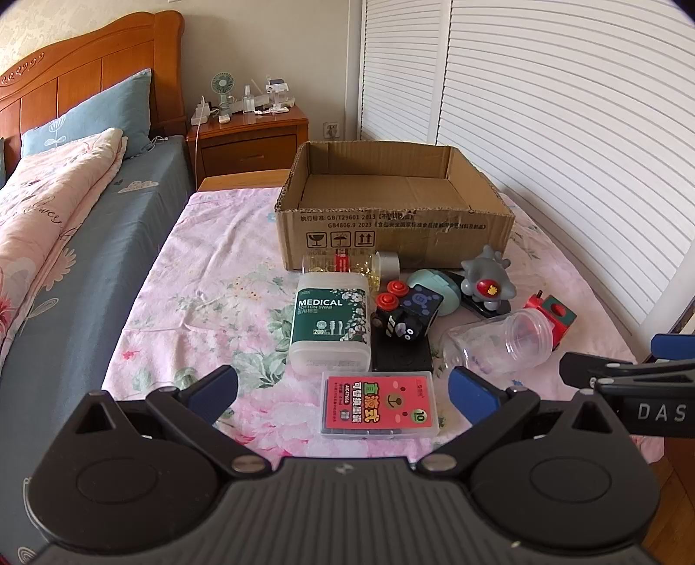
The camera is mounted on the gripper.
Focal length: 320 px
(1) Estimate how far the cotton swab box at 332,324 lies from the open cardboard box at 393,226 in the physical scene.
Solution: about 12.5 cm
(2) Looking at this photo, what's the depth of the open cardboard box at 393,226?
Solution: about 31.4 cm
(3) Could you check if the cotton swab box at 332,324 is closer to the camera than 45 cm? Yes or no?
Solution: yes
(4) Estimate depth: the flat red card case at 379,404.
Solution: about 23.1 cm
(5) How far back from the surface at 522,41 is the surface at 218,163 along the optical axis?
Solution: about 68.6 cm
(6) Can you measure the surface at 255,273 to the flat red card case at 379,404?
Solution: about 20.5 cm
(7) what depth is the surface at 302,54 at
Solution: about 122.9 cm
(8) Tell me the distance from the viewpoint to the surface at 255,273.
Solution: about 35.5 cm
